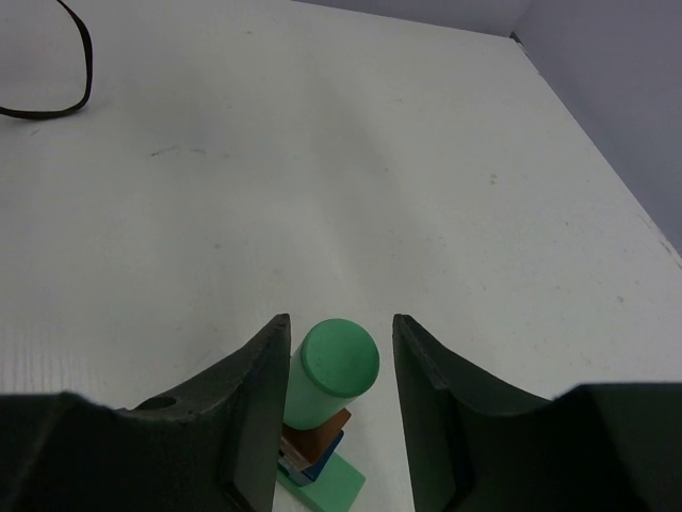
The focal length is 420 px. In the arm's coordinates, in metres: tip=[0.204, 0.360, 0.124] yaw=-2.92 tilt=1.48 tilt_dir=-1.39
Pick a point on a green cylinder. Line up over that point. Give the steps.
Green cylinder: at (337, 367)
Going straight down, the gripper lands at: (334, 327)
Offset right in the image ≈ 0.002 m
Offset up in the image ≈ -0.016 m
Image right, in the arm's axes = (cos(yaw), sin(yaw)) = (cos(-2.92), sin(-2.92)) = (-0.976, -0.220)
Image up, in the arm's axes = (-sin(yaw), cos(yaw)) = (0.220, -0.976)
Move = offset right × image right + offset up × image up = 0.002 × (-0.976, -0.220) + (-0.016) × (0.220, -0.976) = (-0.005, 0.015) m
New position = tip + move = (0.204, 0.360) + (-0.005, 0.015) = (0.199, 0.375) m
Distance to move = √((-0.005)² + 0.015²) = 0.016 m
Lined up before the move (within 0.02 m)? 0.016 < 0.02, so yes
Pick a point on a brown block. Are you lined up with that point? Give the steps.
Brown block: at (314, 438)
Going straight down, the gripper lands at: (334, 327)
Offset right in the image ≈ 0.010 m (measured parallel to the ground, though from here the point appears left of the landing spot)
Offset up in the image ≈ -0.029 m
Image right, in the arm's axes = (cos(yaw), sin(yaw)) = (cos(-2.92), sin(-2.92)) = (-0.976, -0.220)
Image up, in the arm's axes = (-sin(yaw), cos(yaw)) = (0.220, -0.976)
Move = offset right × image right + offset up × image up = 0.010 × (-0.976, -0.220) + (-0.029) × (0.220, -0.976) = (-0.016, 0.026) m
New position = tip + move = (0.204, 0.360) + (-0.016, 0.026) = (0.188, 0.386) m
Distance to move = √((-0.016)² + 0.026²) = 0.031 m
Lined up (within 0.02 m)? 0.031 ≥ 0.02, so no
